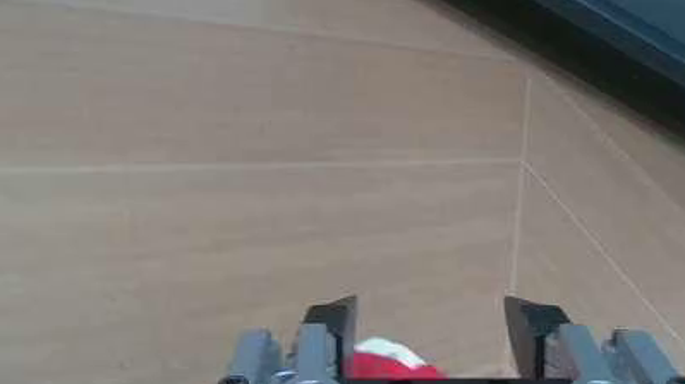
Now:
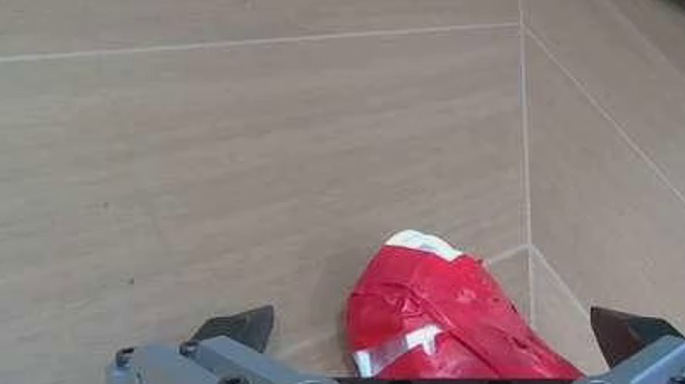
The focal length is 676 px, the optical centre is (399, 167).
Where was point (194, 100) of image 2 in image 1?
[204, 212]
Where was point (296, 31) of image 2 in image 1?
[305, 158]
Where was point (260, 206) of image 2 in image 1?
[248, 309]
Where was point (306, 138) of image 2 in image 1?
[301, 251]
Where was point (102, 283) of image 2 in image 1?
[96, 365]
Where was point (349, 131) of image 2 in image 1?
[342, 248]
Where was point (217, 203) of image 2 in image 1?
[210, 303]
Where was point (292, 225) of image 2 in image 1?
[276, 328]
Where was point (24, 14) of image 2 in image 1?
[70, 133]
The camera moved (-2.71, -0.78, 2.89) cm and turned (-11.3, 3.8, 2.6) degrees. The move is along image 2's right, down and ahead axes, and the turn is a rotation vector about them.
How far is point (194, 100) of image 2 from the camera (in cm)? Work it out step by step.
Same point in image 1: (204, 212)
Lens distortion: small
Without the rotation = (204, 212) rotated by (11.3, -3.8, -2.6) degrees = (152, 88)
Disparity in x = 152 - 194 = -42 px
Pixels from centre = 152 - 399 = -247 px
Depth = (focal length * move right - pixels from centre * move ahead) / disparity = (676 * (-2.71) - (-247) * 2.89) / (-42) = (-1831.96 - (-713.83)) / (-42) = -1118.13 / (-42) = 26.6 cm
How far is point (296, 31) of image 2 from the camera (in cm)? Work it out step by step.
Same point in image 1: (305, 158)
Lens distortion: small
Without the rotation = (305, 158) rotated by (11.3, -3.8, -2.6) degrees = (253, 27)
Disparity in x = 253 - 296 = -43 px
Pixels from centre = 253 - 399 = -146 px
Depth = (focal length * move right - pixels from centre * move ahead) / disparity = (676 * (-2.71) - (-146) * 2.89) / (-43) = (-1831.96 - (-421.94)) / (-43) = -1410.02 / (-43) = 32.8 cm
